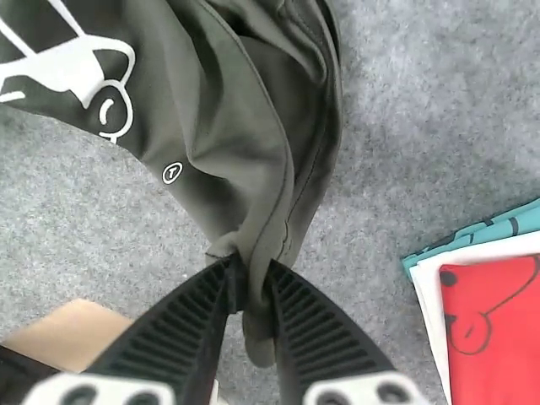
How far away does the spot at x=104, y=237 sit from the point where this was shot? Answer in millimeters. roughly 228 mm
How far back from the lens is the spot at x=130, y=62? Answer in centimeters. roughly 20.5 cm
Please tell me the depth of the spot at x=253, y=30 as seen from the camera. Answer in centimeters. roughly 19.8 cm
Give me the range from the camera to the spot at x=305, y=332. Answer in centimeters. roughly 9.5 cm
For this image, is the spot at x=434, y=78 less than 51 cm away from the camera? yep
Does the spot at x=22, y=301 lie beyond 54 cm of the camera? nope
